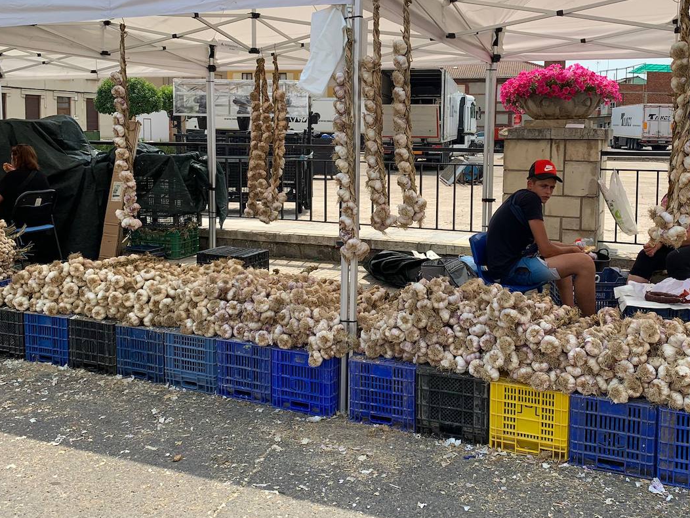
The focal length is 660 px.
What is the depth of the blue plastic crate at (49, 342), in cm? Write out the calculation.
Opposite edges: (46, 315), (46, 362)
Real size ≈ 32.5 cm
Size in pixels = 362 − 315 = 47 px
Depth = focal length × real size / size in pixels = 660 × 32.5 / 47 = 456.4 cm
